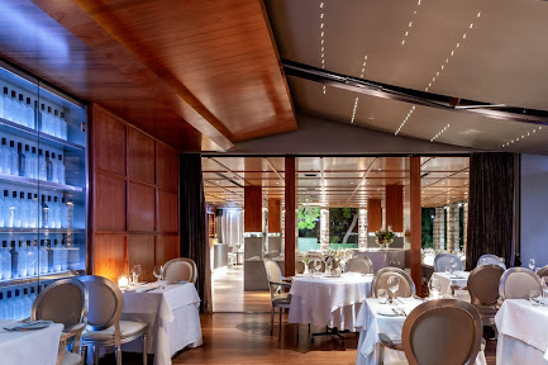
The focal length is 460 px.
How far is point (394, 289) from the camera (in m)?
4.42
